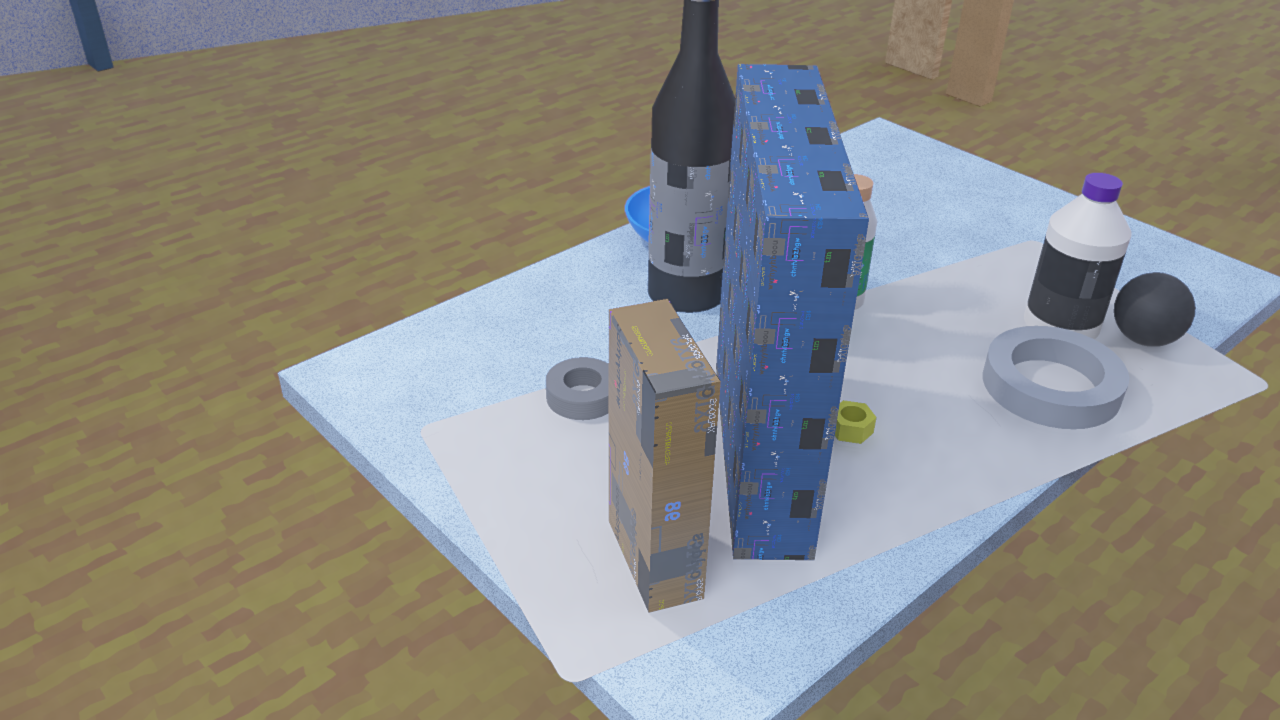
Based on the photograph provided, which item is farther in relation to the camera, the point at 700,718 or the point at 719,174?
the point at 719,174

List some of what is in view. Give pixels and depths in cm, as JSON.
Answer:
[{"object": "bottle", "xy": [1080, 260], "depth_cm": 94.3}, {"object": "box", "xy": [785, 307], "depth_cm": 64.4}]

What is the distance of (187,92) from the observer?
11.446 feet

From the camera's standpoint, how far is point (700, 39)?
0.891m

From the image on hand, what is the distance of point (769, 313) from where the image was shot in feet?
2.120

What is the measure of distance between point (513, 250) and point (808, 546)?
6.744 feet

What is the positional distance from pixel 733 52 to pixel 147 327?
2252mm

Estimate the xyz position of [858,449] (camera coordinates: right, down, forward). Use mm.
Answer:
(174, 71, 869)

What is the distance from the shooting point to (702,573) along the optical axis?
72.4 cm

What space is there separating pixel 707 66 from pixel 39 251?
235.5 cm

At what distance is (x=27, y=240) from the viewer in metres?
2.730

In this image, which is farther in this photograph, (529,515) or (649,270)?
(649,270)

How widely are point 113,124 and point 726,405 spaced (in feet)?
9.983

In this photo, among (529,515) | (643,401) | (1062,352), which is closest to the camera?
(643,401)

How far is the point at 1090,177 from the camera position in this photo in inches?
36.88

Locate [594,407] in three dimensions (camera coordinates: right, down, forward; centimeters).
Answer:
(-3.7, 3.9, 88.7)

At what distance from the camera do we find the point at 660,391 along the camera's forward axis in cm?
62.0

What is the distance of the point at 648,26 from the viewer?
13.289 feet
